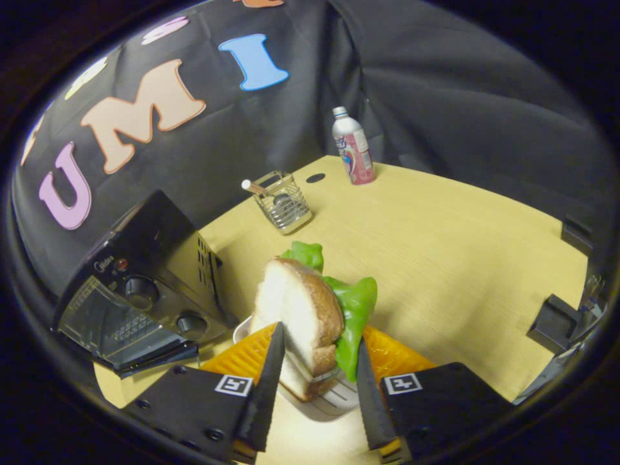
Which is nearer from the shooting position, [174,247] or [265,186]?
[174,247]

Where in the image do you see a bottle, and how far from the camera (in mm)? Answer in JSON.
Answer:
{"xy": [352, 147], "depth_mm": 384}

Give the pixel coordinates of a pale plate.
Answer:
[331,403]

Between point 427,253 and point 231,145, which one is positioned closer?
point 427,253

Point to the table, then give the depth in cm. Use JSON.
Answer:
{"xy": [451, 258], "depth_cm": 21.8}

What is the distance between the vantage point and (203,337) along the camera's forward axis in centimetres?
20.4

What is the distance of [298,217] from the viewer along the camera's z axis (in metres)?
0.380

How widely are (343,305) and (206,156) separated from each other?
0.613m

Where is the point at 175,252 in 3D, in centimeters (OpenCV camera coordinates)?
(-16.5, 2.7, 22.2)

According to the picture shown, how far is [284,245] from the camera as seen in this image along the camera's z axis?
0.358 m

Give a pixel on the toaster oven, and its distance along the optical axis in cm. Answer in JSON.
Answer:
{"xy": [144, 294], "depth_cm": 14.2}

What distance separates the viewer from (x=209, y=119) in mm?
479

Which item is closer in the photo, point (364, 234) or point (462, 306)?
point (462, 306)

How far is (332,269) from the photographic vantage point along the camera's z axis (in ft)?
0.912

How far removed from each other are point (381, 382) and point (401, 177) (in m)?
0.437

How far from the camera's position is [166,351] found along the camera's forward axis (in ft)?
0.637

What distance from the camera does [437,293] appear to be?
192 mm

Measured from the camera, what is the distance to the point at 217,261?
384 mm

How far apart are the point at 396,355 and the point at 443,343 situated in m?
0.117

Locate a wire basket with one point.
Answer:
(284,203)

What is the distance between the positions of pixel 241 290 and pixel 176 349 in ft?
0.500

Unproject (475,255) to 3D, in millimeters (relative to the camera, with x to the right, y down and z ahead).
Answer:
(205, 31, 204)
